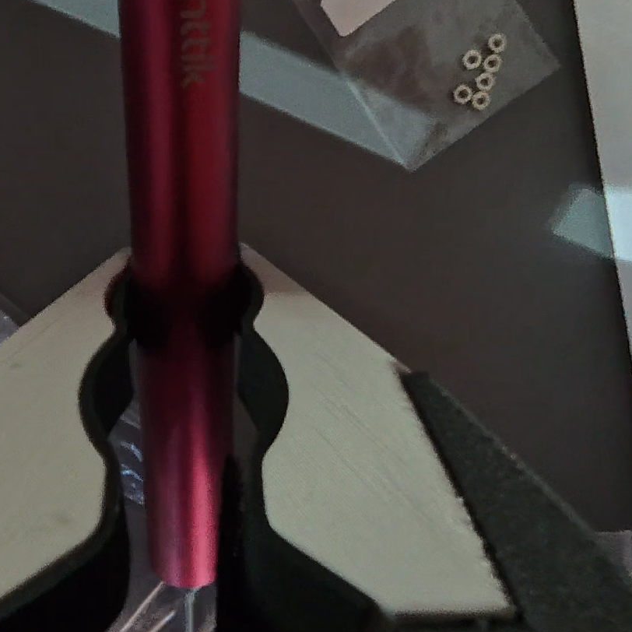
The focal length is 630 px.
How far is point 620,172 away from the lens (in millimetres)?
155

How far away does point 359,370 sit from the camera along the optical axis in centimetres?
9.9

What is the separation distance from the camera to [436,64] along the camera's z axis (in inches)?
6.07

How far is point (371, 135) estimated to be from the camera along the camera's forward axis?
0.15 metres

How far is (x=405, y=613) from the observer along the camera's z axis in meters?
0.07

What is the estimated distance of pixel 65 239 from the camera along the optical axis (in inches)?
5.81

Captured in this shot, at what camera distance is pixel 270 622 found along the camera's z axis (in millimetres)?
76

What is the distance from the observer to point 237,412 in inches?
6.27

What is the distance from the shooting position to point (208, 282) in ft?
0.38
